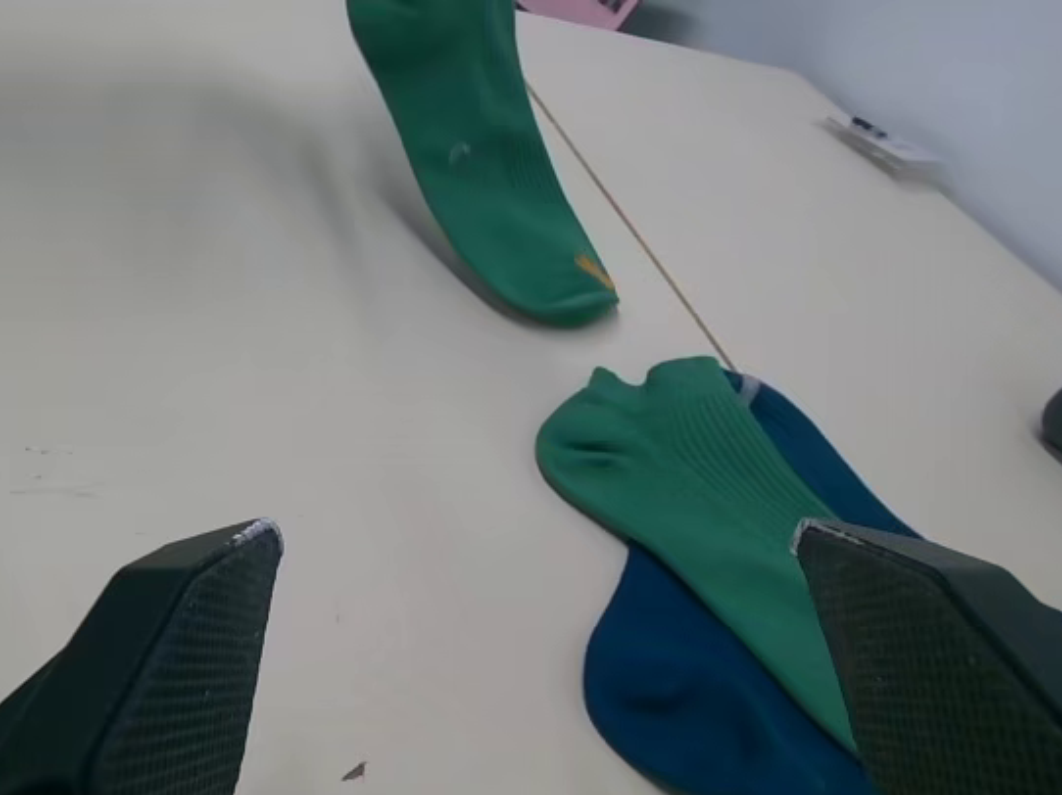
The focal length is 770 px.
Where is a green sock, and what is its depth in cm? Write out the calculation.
Pixel: (443, 57)
Endpoints: (417, 179), (539, 136)
Size in the image = √((539 − 417)² + (179 − 136)²) = 129 px
Real size ≈ 6.6 cm
Depth = focal length × real size / size in the image = 770 × 6.6 / 129 = 39.4 cm
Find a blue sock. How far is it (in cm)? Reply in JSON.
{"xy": [682, 700], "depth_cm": 23.5}
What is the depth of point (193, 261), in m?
0.323
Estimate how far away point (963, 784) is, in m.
0.069
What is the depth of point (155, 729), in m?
0.065
